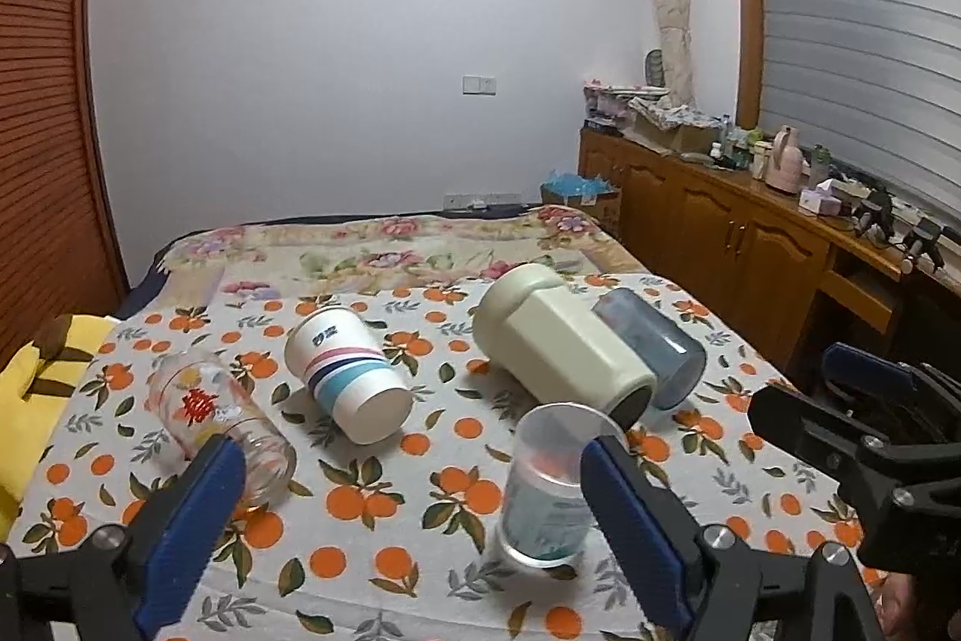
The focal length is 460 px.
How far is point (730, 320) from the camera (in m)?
1.430
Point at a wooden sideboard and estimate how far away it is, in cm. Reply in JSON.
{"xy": [758, 243], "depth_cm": 124.7}
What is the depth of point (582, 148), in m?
2.319
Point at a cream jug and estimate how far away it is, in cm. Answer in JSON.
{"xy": [558, 352], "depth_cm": 30.5}
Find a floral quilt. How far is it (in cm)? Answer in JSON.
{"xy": [389, 250], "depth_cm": 130.6}
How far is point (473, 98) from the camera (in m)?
2.118
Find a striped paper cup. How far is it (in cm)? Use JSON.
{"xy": [347, 375], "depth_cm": 30.0}
